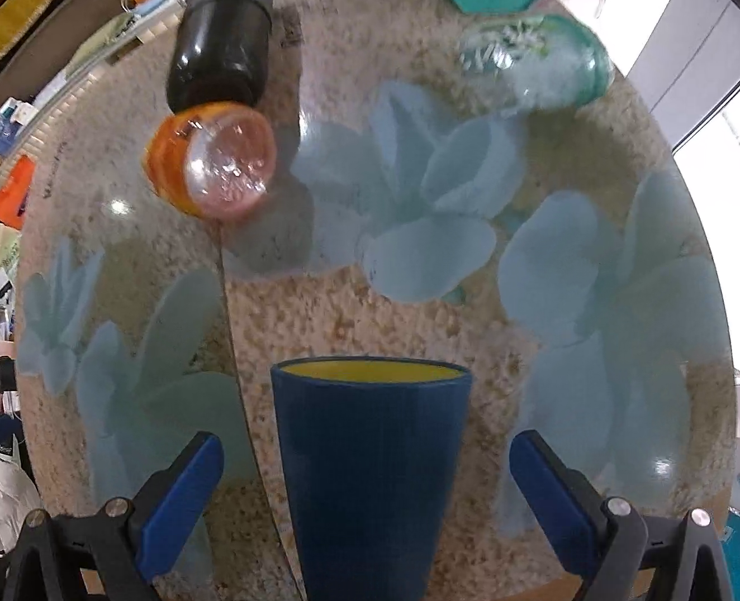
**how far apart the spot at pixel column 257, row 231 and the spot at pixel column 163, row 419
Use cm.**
13.4

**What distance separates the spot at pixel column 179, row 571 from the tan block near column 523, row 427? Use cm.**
not visible

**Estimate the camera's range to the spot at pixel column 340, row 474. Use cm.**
9.5

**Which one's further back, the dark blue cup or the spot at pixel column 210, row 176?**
spot at pixel column 210, row 176

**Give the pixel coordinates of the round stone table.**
column 308, row 318

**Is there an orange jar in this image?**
yes

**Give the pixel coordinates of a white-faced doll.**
not in view

